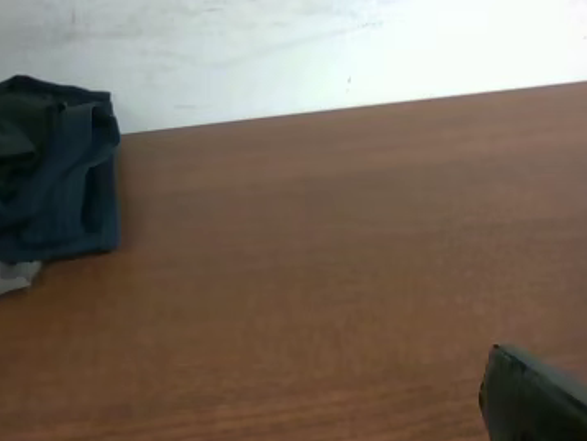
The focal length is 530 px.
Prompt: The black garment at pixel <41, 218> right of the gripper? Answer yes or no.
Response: no

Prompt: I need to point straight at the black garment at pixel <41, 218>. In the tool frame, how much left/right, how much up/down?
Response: 139 millimeters to the left, then 123 millimeters down

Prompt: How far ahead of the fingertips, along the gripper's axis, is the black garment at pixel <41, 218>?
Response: roughly 275 millimeters

